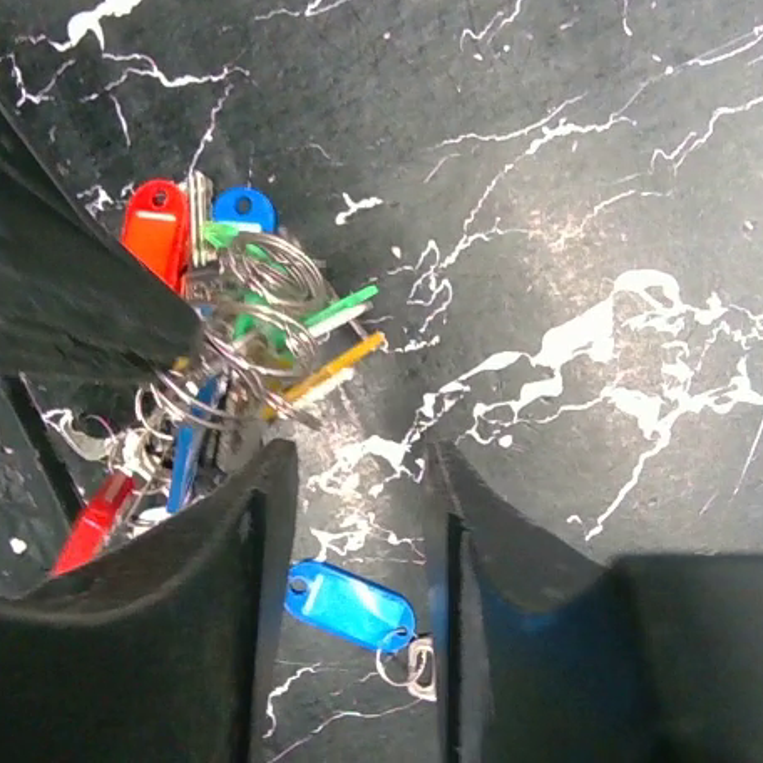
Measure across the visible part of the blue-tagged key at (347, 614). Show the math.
Physical span: about 2.2 cm
Edges: (338, 637), (362, 580)
Span in the image = sqrt((362 - 338)^2 + (637 - 580)^2) = 62 px
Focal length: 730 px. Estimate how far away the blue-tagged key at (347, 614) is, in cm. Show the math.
Depth = focal length * physical span / span in the image = 730 * 2.2 / 62 = 25.9 cm
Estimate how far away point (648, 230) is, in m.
0.230
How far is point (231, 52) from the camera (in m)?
0.233
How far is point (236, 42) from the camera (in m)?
0.232
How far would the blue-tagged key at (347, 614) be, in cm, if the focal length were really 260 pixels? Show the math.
Depth = focal length * physical span / span in the image = 260 * 2.2 / 62 = 9.2 cm
